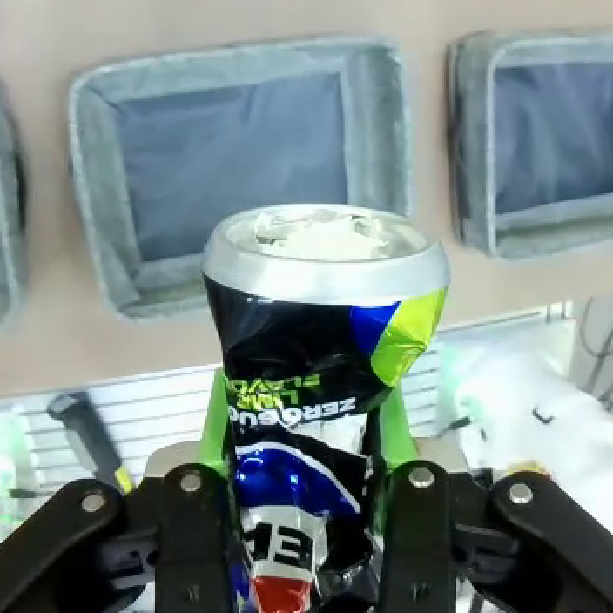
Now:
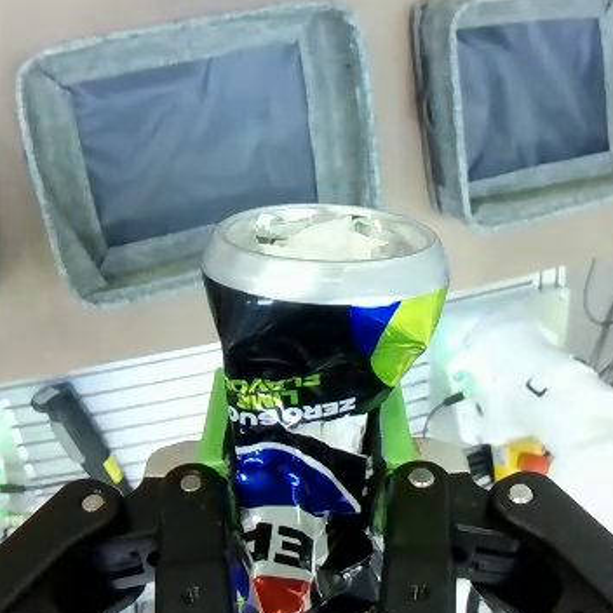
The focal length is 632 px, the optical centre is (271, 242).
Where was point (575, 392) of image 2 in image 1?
[579, 420]
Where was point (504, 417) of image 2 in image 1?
[507, 442]
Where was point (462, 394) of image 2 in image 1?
[468, 419]
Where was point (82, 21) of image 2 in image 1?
[132, 39]
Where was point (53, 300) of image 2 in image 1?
[84, 311]
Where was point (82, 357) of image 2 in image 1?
[109, 370]
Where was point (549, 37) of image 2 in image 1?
[575, 79]
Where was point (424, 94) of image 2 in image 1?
[455, 130]
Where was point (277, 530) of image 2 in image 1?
moved
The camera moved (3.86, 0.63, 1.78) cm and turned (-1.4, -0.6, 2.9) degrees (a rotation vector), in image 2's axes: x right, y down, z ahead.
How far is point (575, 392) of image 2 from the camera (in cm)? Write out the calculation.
Match in image 1: (579, 420)
Lens distortion: too large to triangulate
Depth ≈ 68.4 cm
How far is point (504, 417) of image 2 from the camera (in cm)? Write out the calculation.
Match in image 1: (507, 442)
Lens distortion: too large to triangulate
Depth ≈ 80.1 cm
